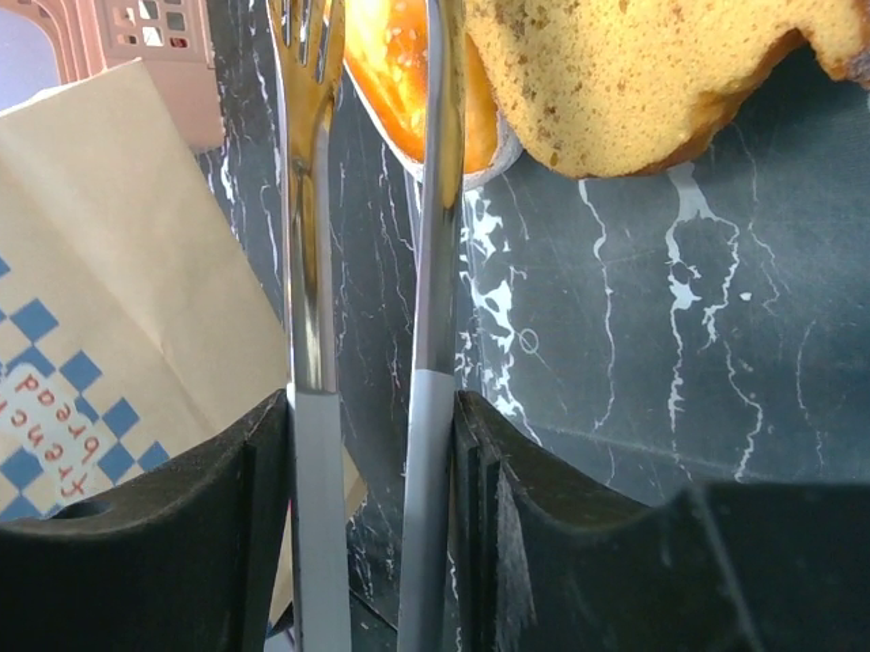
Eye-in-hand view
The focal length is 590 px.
Locate the loaf near (625, 75) first; is the tan kraft paper bag near (45, 295) on its left or right side in the image?
Answer: left
quick depth q: does the loaf near (625, 75) need to go farther from the cam or closer to the cam to get to the tan kraft paper bag near (45, 295)?
Answer: farther
To head to the loaf near (625, 75), should the tan kraft paper bag near (45, 295) move down or up in the image?
Answer: up
